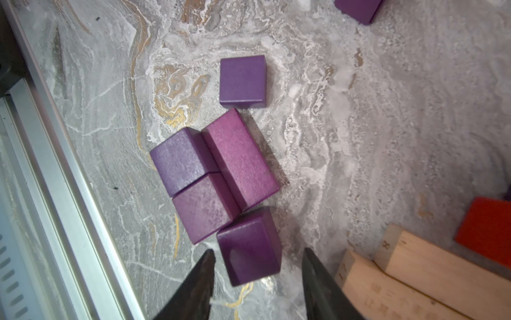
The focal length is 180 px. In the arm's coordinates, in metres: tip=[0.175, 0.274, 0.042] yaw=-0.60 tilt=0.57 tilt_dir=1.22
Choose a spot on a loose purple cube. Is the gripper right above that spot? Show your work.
Loose purple cube: pixel (248, 246)
Spot straight below the gripper: (257, 256)
Error right in the image ≈ -0.005 m
Error up in the image ≈ 0.005 m
Image right, in the arm's axes = (cos(yaw), sin(yaw)) = (cos(-0.60), sin(-0.60)) = (0.825, -0.565)
Image up, in the arm's axes = (-sin(yaw), cos(yaw)) = (0.565, 0.825)
Move = error right * image right + error up * image up = -0.005 * (0.825, -0.565) + 0.005 * (0.565, 0.825) = (-0.001, 0.007) m
Target = tip + move = (0.175, 0.274) + (-0.001, 0.007) = (0.174, 0.281) m
Length of the move = sqrt((-0.001)^2 + 0.007^2) = 0.007 m
Lined up (within 0.02 m)? 0.007 < 0.02, so yes
